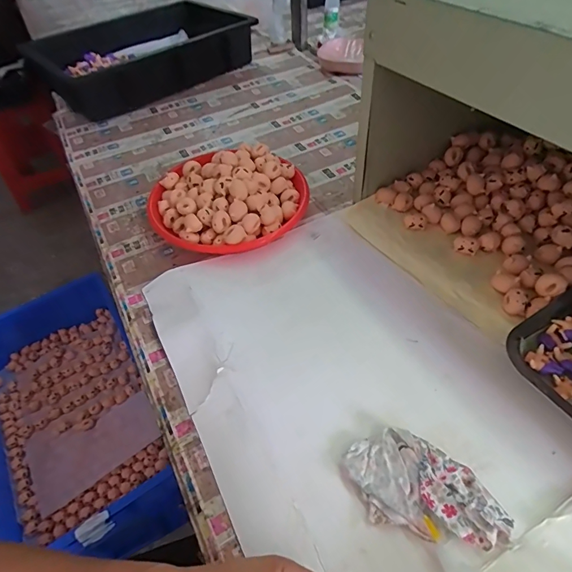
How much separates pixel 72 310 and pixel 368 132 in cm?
98.4

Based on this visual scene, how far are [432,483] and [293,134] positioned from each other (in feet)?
2.045

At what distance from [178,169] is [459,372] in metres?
0.495

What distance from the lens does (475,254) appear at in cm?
51.3

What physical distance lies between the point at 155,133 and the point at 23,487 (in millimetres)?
825

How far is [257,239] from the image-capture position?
0.541m

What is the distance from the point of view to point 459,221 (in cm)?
54.0

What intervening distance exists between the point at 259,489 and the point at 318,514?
0.183ft

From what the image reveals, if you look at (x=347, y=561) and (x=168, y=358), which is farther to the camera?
(x=168, y=358)

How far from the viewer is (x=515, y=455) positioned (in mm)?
371

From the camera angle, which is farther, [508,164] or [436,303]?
[508,164]

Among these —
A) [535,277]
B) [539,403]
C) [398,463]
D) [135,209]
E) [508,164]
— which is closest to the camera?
[398,463]

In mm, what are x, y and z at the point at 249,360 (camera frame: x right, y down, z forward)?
(-40, 83, 439)

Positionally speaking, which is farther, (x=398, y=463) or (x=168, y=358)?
(x=168, y=358)

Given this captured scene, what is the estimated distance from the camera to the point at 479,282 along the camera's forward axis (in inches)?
19.08

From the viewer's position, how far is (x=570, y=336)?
1.356 ft

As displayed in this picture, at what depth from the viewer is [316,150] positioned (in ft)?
2.339

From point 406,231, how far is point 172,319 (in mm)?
335

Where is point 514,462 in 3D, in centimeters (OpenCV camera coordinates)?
(21.1, 16.3, 36.6)

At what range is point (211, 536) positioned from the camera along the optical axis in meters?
0.344

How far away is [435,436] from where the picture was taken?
1.260ft

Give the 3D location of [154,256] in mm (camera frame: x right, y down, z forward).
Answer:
(-187, -42, 565)

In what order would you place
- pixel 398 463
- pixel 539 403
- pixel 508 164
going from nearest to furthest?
1. pixel 398 463
2. pixel 539 403
3. pixel 508 164
